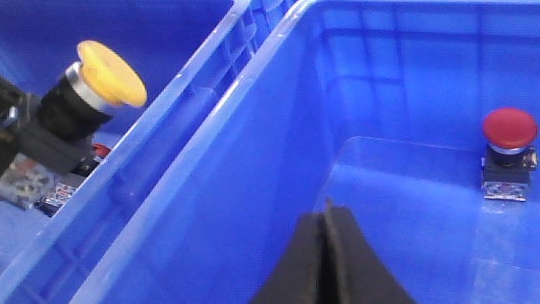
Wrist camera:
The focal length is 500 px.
Reading this photo left to right like a line of text, which comes first, the red button seen at (509, 128) or the yellow button seen at (107, 73)?
Options: the yellow button | the red button
the yellow button
Suppose the robot picks up the red button seen at (509, 128), then the yellow button seen at (107, 73). Which way does its hand move between the picks, left or right?
Options: right | left
left
